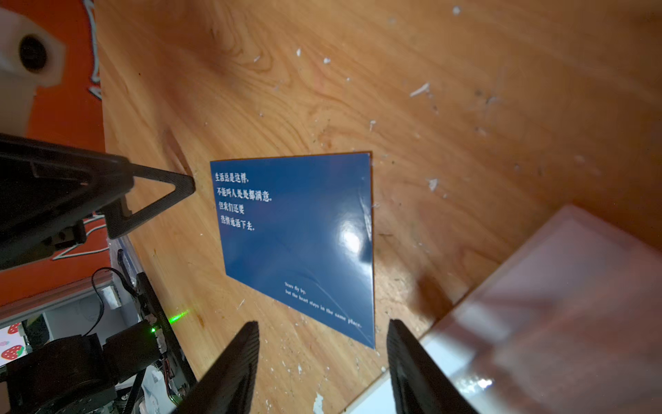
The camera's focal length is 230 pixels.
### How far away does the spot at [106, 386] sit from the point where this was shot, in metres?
0.303

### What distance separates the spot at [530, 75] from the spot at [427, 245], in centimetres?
6.2

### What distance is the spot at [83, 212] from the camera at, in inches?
5.2

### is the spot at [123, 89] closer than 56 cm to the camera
yes

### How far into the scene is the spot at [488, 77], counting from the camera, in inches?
3.0

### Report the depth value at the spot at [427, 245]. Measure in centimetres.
9.6

